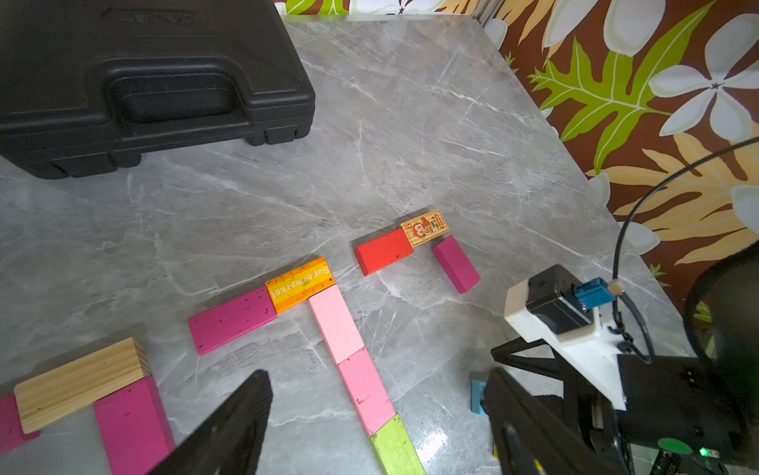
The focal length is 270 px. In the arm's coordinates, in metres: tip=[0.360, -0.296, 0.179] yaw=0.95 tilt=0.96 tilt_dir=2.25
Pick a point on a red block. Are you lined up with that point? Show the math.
Red block: pixel (383, 251)
Spot straight below the gripper: (312, 375)
Error right in the image ≈ 0.061 m
Error up in the image ≈ 0.111 m
Image right, in the arm's axes = (cos(yaw), sin(yaw)) = (cos(0.95), sin(0.95)) = (0.582, 0.813)
Image up, in the arm's axes = (-sin(yaw), cos(yaw)) = (-0.813, 0.582)
Move = error right · image right + error up · image up = 0.061 · (0.582, 0.813) + 0.111 · (-0.813, 0.582) = (-0.055, 0.114) m
New position = tip + move = (0.360, -0.296) + (-0.055, 0.114) = (0.305, -0.182) m
Distance to move = √((-0.055)² + 0.114²) = 0.127 m
Lined up (within 0.02 m)? 0.127 ≥ 0.02, so no
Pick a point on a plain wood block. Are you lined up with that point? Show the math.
Plain wood block: pixel (61, 391)
Spot straight below the gripper: (312, 375)
Error right in the image ≈ -0.160 m
Error up in the image ≈ -0.008 m
Image right, in the arm's axes = (cos(yaw), sin(yaw)) = (cos(0.95), sin(0.95)) = (0.582, 0.813)
Image up, in the arm's axes = (-sin(yaw), cos(yaw)) = (-0.813, 0.582)
Move = error right · image right + error up · image up = -0.160 · (0.582, 0.813) + (-0.008) · (-0.813, 0.582) = (-0.087, -0.135) m
New position = tip + move = (0.360, -0.296) + (-0.087, -0.135) = (0.273, -0.431) m
Distance to move = √((-0.087)² + (-0.135)²) = 0.161 m
Lined up (within 0.02 m)? 0.161 ≥ 0.02, so no
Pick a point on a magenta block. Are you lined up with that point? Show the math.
Magenta block: pixel (454, 261)
Spot straight below the gripper: (312, 375)
Error right in the image ≈ 0.150 m
Error up in the image ≈ 0.111 m
Image right, in the arm's axes = (cos(yaw), sin(yaw)) = (cos(0.95), sin(0.95)) = (0.582, 0.813)
Image up, in the arm's axes = (-sin(yaw), cos(yaw)) = (-0.813, 0.582)
Move = error right · image right + error up · image up = 0.150 · (0.582, 0.813) + 0.111 · (-0.813, 0.582) = (-0.003, 0.187) m
New position = tip + move = (0.360, -0.296) + (-0.003, 0.187) = (0.357, -0.109) m
Distance to move = √((-0.003)² + 0.187²) = 0.187 m
Lined up (within 0.02 m)? 0.187 ≥ 0.02, so no
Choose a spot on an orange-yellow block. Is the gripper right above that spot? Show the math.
Orange-yellow block: pixel (291, 289)
Spot straight below the gripper: (312, 375)
Error right in the image ≈ -0.029 m
Error up in the image ≈ 0.066 m
Image right, in the arm's axes = (cos(yaw), sin(yaw)) = (cos(0.95), sin(0.95)) = (0.582, 0.813)
Image up, in the arm's axes = (-sin(yaw), cos(yaw)) = (-0.813, 0.582)
Move = error right · image right + error up · image up = -0.029 · (0.582, 0.813) + 0.066 · (-0.813, 0.582) = (-0.071, 0.015) m
New position = tip + move = (0.360, -0.296) + (-0.071, 0.015) = (0.289, -0.281) m
Distance to move = √((-0.071)² + 0.015²) = 0.073 m
Lined up (within 0.02 m)? 0.073 ≥ 0.02, so no
